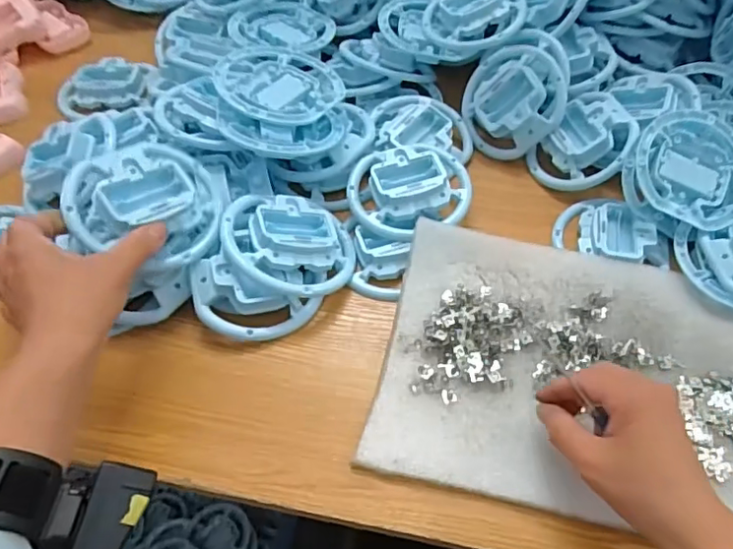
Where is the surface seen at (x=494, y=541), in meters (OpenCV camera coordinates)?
(0.081, 0.168, 0.339)

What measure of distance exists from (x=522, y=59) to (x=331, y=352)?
1.043 feet

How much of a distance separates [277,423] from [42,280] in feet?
0.538

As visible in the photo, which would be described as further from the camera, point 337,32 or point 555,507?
point 337,32

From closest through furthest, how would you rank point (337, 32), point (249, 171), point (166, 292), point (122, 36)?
1. point (166, 292)
2. point (249, 171)
3. point (337, 32)
4. point (122, 36)

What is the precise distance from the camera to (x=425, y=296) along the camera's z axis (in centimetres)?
43.6

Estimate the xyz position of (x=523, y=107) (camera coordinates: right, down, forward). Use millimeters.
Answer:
(144, -151, 499)

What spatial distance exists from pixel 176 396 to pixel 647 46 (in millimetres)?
536

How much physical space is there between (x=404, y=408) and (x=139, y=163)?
259 mm

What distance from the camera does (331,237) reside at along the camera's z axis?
452 millimetres

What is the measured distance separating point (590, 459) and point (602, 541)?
0.070 meters

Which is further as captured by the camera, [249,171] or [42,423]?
[249,171]

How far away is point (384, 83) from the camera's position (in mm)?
568

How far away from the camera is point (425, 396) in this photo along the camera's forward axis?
0.388m

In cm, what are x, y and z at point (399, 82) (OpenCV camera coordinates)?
(3.6, -19.3, 57.3)

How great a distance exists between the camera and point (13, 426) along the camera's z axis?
30.5cm

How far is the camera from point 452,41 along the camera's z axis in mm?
545

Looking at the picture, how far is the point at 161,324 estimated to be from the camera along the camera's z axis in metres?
0.455

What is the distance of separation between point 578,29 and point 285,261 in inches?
14.53

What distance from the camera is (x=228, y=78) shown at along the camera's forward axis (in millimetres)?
490

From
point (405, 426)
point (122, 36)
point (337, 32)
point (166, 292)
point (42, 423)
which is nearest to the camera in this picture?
point (42, 423)

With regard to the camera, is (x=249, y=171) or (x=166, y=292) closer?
(x=166, y=292)

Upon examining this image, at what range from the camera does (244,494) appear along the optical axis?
0.367 metres
